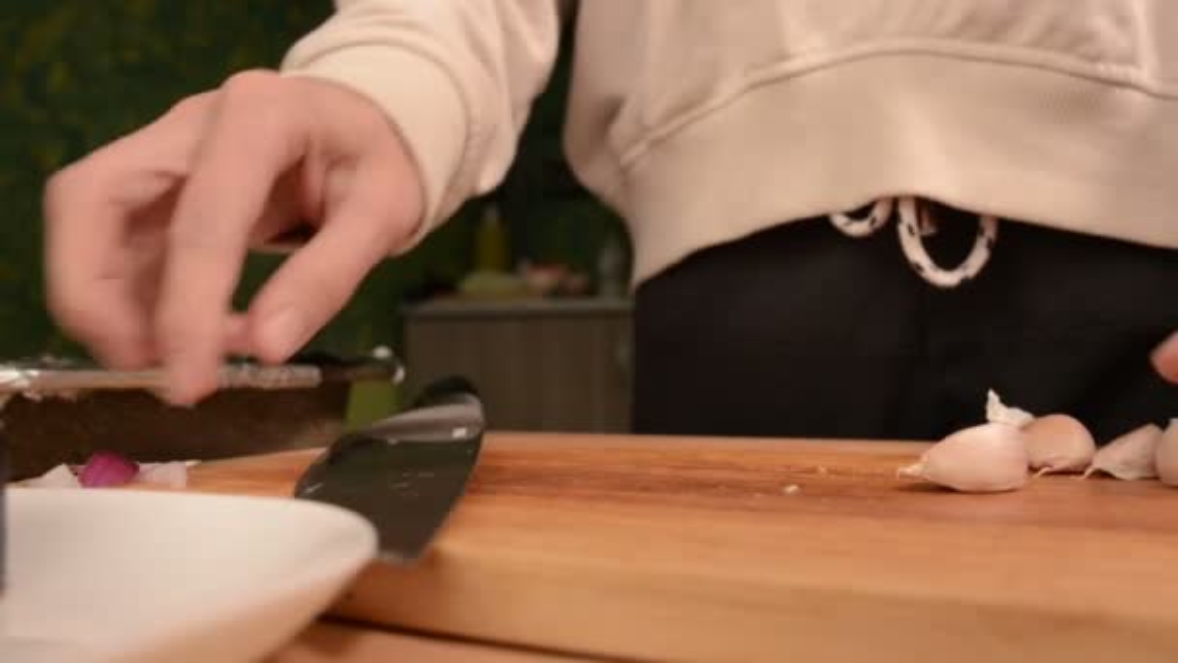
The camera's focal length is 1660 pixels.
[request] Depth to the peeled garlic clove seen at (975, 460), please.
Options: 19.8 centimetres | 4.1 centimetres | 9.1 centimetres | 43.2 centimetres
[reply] 43.2 centimetres
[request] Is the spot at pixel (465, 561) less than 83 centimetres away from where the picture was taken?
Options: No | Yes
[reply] Yes
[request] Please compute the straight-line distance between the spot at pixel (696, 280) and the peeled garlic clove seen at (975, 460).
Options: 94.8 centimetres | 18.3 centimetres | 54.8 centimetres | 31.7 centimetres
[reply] 18.3 centimetres
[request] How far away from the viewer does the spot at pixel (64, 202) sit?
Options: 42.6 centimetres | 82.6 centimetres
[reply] 42.6 centimetres
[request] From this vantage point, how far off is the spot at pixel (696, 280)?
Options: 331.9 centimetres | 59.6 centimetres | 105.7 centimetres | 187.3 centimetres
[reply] 59.6 centimetres
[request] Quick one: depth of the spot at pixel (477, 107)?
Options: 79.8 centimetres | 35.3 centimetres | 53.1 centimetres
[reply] 53.1 centimetres
